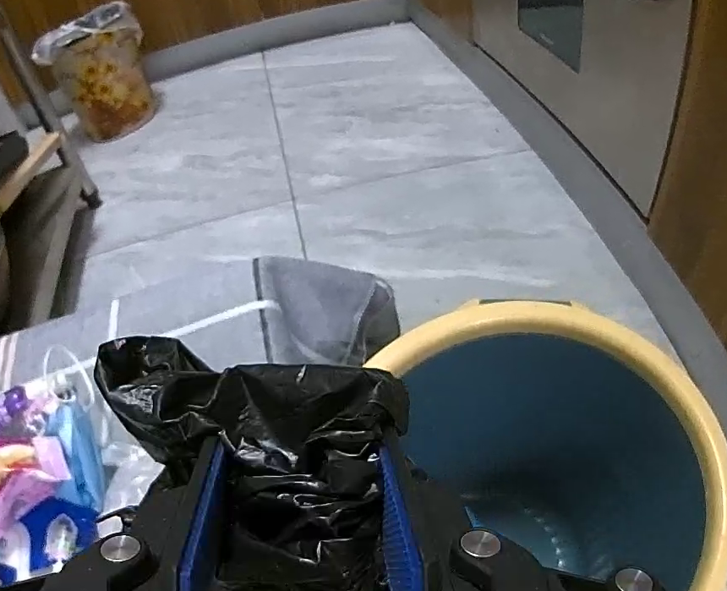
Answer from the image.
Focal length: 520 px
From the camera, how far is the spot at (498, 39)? roughly 87.1 centimetres
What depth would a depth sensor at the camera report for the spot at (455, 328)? roughly 33.2 centimetres
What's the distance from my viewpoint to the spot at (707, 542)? roughly 22.5 centimetres
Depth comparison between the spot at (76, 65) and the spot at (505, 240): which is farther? the spot at (76, 65)
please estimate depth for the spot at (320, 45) roughly 133.6 centimetres
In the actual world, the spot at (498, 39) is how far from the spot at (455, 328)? roughly 76.1 centimetres
